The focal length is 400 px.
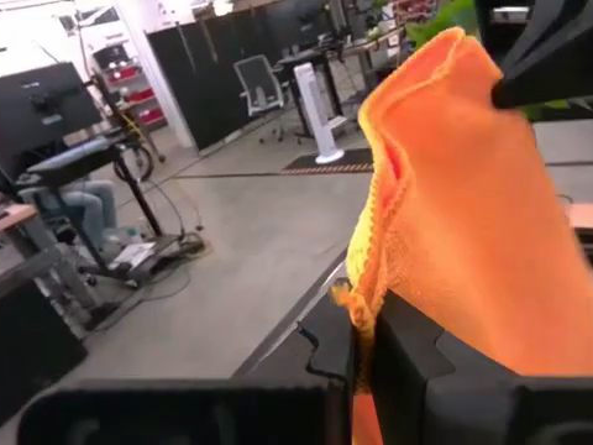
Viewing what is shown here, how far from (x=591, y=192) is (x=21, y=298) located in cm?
330.5

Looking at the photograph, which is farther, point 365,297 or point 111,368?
point 111,368

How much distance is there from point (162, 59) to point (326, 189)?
123.85 inches

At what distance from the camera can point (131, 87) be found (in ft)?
18.658

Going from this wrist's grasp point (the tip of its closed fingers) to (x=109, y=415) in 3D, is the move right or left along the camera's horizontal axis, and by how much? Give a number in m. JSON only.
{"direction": "left", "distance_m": 0.033}

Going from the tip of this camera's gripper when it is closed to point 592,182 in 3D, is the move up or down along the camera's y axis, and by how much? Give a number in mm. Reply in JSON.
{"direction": "up", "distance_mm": 277}

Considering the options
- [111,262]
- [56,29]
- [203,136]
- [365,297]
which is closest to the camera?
[365,297]

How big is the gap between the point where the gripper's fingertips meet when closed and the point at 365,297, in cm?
2.1

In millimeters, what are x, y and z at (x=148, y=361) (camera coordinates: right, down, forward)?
(-803, 759, 2219)

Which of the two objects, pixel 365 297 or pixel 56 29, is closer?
pixel 365 297

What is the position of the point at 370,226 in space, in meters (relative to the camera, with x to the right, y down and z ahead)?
(0.018, 0.001, 0.095)

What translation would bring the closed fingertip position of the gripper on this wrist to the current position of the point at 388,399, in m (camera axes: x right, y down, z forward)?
(0.001, 0.014, -0.034)

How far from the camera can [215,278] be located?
2.784m

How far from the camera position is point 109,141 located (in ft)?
9.508

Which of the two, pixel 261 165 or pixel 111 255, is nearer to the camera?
pixel 111 255

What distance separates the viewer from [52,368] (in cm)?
229.2

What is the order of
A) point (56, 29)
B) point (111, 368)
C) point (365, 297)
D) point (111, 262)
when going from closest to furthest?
point (365, 297)
point (111, 368)
point (111, 262)
point (56, 29)

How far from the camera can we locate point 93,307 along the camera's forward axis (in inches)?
109.66

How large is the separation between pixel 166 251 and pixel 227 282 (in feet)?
2.651

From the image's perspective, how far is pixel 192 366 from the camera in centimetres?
207.2

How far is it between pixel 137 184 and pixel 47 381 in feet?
4.854

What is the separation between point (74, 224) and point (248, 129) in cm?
381.9

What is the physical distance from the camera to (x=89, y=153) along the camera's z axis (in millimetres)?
2785

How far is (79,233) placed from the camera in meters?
2.918

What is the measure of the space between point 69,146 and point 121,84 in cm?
318.5

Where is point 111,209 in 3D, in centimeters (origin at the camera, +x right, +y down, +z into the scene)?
(-151.8, -10.7, 338.8)

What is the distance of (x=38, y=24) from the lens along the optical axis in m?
4.478
